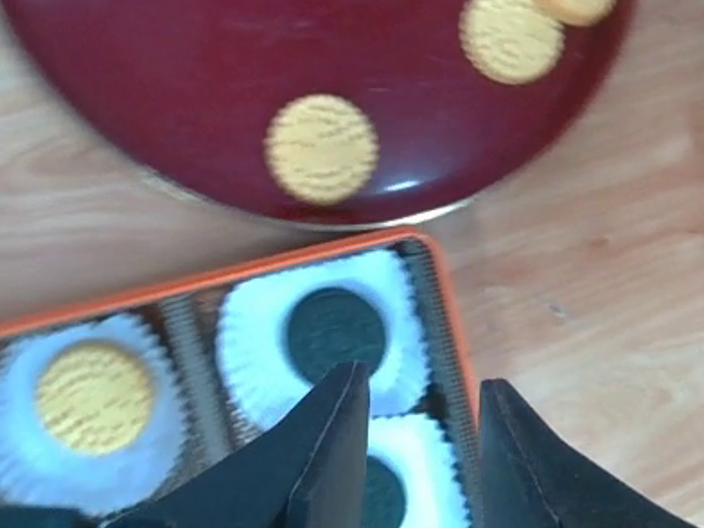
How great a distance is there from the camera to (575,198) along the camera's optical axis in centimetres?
38.6

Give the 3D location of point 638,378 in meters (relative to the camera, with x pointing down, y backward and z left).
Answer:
(0.060, -0.394, -0.151)

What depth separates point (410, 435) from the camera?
1.165 ft

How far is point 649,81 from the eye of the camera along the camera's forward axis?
1.280ft

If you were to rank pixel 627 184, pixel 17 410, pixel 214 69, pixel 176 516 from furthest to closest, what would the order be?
pixel 627 184 > pixel 214 69 > pixel 17 410 > pixel 176 516

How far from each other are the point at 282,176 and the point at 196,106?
0.049 metres

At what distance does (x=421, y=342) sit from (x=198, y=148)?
0.131m

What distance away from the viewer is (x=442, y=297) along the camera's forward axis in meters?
0.322

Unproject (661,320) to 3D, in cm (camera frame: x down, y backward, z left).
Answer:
(3.0, -39.6, -16.4)

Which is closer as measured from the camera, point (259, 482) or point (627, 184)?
point (259, 482)

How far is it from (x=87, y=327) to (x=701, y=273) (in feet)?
0.998

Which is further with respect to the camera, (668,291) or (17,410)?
(668,291)

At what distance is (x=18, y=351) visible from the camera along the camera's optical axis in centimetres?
33.1

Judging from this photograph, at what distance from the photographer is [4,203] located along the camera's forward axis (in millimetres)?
344

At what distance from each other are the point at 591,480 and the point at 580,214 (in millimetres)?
316

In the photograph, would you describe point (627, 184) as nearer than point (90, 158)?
No

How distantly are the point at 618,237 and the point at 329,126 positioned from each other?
15.9 centimetres

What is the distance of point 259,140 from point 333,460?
0.274 metres

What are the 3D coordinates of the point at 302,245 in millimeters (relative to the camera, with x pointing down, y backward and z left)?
(-8, -361, 22)

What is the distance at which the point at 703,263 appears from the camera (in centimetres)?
39.8

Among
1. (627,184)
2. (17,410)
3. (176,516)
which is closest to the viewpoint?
(176,516)

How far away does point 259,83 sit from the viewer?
35.6cm

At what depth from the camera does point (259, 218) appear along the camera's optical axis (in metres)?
0.343
